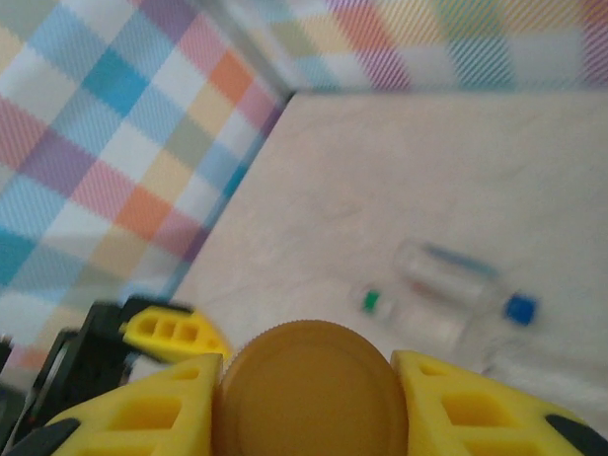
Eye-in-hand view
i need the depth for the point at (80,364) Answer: The camera is 0.209 meters from the point at (80,364).
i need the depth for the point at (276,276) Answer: The camera is 0.659 meters from the point at (276,276).
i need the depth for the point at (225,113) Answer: The camera is 0.855 meters from the point at (225,113).
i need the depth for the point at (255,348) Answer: The camera is 0.084 meters from the point at (255,348).
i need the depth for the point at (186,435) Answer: The camera is 0.064 meters from the point at (186,435).
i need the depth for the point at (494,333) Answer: The camera is 0.434 meters from the point at (494,333).
